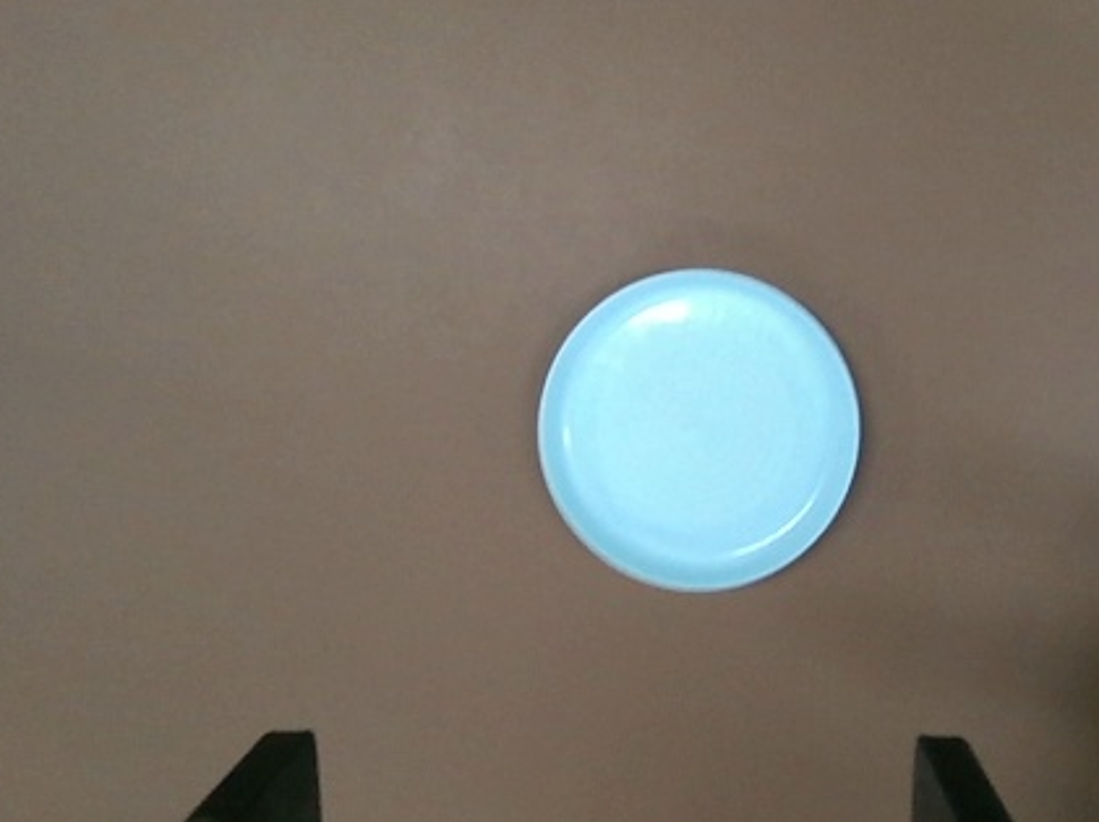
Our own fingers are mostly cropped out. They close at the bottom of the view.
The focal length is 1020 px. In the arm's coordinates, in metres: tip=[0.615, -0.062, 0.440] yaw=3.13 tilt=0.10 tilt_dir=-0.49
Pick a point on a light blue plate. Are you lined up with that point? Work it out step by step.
Light blue plate: at (698, 418)
Where the gripper would land: (729, 484)
Offset right in the image ≈ -0.017 m
Offset up in the image ≈ 0.039 m
Image right, in the arm's axes = (cos(yaw), sin(yaw)) = (cos(3.13), sin(3.13)) = (-1.000, 0.012)
Image up, in the arm's axes = (-sin(yaw), cos(yaw)) = (-0.012, -1.000)
Move = offset right * image right + offset up * image up = -0.017 * (-1.000, 0.012) + 0.039 * (-0.012, -1.000) = (0.017, -0.039) m
Target = tip + move = (0.615, -0.062) + (0.017, -0.039) = (0.632, -0.101) m
Distance to move = sqrt(0.017^2 + (-0.039)^2) = 0.043 m
Lined up (within 0.02 m)? 0.043 >= 0.02, so no
